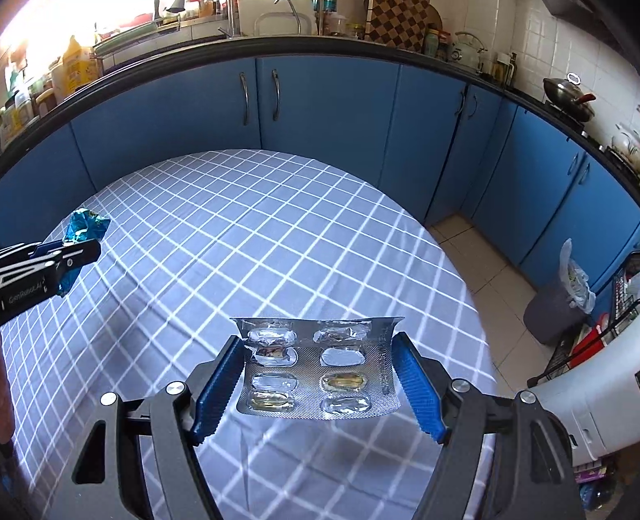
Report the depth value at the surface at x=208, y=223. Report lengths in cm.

22.9

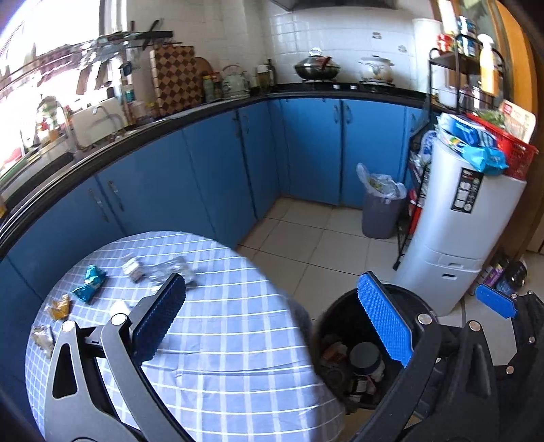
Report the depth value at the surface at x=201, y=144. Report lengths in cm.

78.9

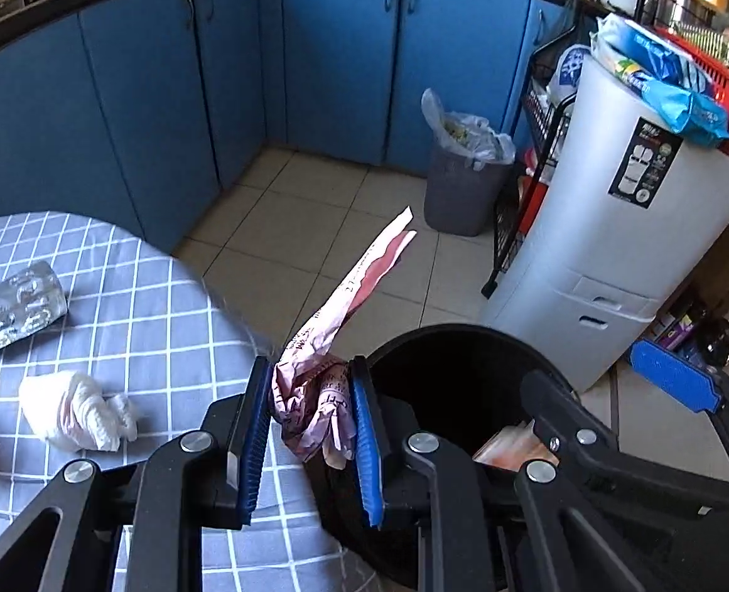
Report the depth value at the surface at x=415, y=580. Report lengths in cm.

19.8

